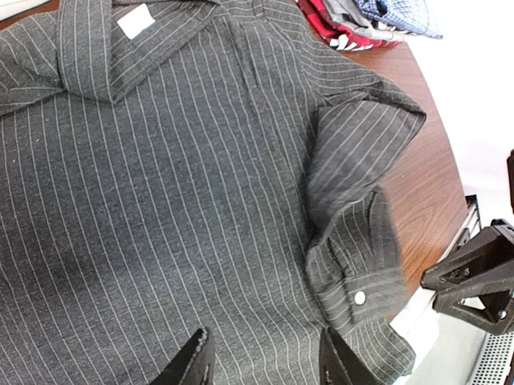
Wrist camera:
To place a caption next to the folded sleeve at [354, 177] inside the gap between the folded sleeve at [354, 177] and the gripper, should it sit to the left or right of the folded sleeve at [354, 177]?
left
Suppose two copies of the folded sleeve at [354, 177] slid sideways at the same speed in opposite directions. Which way, right or left, is the one that exits the photo last going?
left
